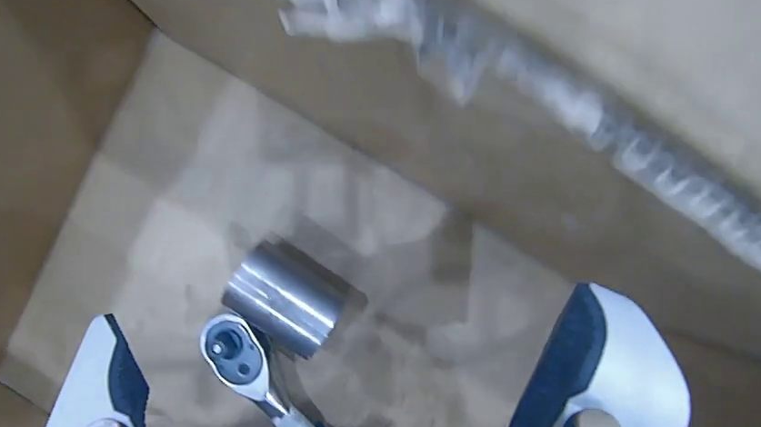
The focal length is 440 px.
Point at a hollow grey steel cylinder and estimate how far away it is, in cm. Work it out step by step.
Position in the image: (281, 291)
Edge pixels: (241, 263), (332, 330)
Size in the image = √((332 − 241)² + (330 − 263)²) = 113 px
Physical size ≈ 5.2 cm
Depth = focal length × physical size / size in the image = 440 × 5.2 / 113 = 20.2 cm
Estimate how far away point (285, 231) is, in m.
0.227
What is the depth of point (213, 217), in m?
0.227
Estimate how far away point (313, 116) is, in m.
0.208
